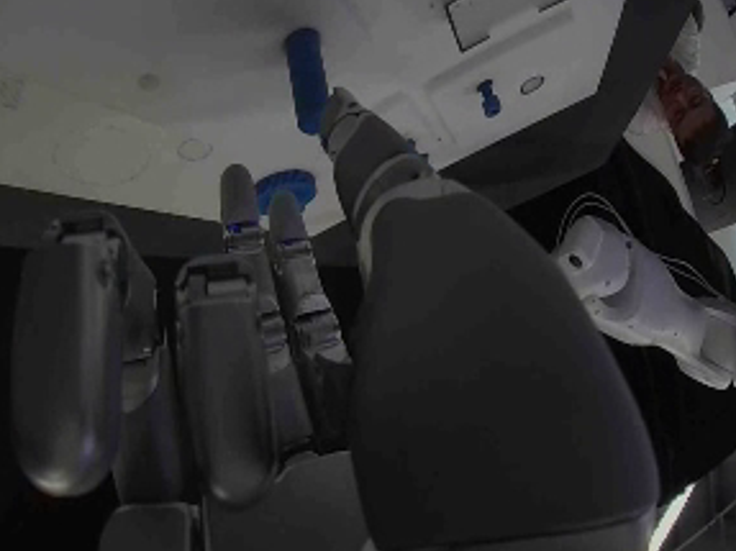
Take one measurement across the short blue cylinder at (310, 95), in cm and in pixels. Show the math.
Physical span ≈ 4.1 cm
Endpoints: (300, 29), (316, 133)
Span in pixels = sqrt((316 - 300)^2 + (133 - 29)^2) = 105 px
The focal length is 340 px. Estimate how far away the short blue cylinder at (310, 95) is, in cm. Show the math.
Depth = focal length * physical span / span in pixels = 340 * 4.1 / 105 = 13.3 cm
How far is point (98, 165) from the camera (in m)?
0.175
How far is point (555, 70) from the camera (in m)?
0.255
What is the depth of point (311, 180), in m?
0.298
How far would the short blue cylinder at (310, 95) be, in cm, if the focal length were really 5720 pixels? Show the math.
Depth = focal length * physical span / span in pixels = 5720 * 4.1 / 105 = 223.4 cm
